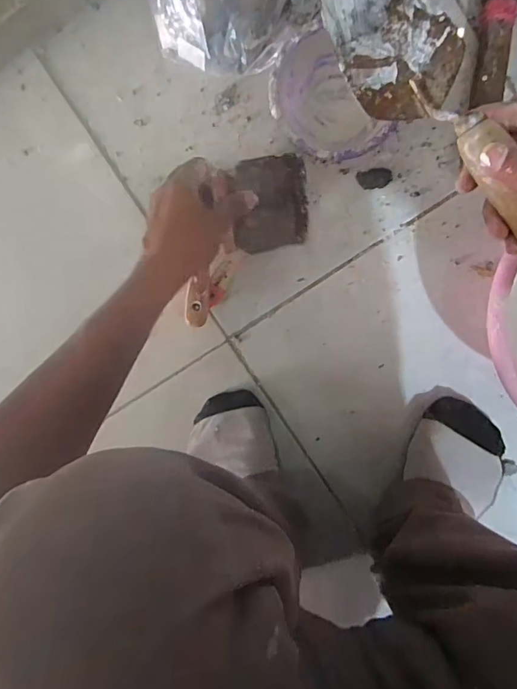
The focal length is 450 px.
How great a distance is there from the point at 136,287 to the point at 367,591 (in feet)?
1.551

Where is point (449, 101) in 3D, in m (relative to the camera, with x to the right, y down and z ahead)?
(0.201, -0.256, 0.431)

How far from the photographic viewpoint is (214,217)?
0.413 m

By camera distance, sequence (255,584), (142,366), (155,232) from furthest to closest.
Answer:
(142,366) → (155,232) → (255,584)

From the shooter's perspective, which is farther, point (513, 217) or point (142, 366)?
point (142, 366)

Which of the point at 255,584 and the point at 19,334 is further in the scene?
the point at 19,334

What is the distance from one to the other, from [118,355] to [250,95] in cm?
31.1

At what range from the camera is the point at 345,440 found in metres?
0.552

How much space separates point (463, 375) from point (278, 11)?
435 mm

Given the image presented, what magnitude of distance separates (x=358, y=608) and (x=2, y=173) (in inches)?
26.55

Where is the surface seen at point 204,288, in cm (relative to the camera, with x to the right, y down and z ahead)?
(-5.8, -6.5, 49.2)

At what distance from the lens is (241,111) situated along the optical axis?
46.5 centimetres

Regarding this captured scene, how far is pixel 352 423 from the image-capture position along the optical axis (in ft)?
1.793

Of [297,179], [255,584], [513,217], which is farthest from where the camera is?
[297,179]

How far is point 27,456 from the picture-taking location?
320mm

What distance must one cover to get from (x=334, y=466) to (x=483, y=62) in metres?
0.471

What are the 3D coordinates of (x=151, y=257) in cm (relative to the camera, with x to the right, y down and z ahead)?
(-8.9, -7.5, 37.3)

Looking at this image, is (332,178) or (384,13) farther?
(332,178)

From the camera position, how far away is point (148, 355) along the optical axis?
657 mm

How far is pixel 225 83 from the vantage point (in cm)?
45.4

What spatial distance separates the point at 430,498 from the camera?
0.506 m

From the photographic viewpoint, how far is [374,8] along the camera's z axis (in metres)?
0.284

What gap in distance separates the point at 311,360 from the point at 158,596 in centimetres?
38.6
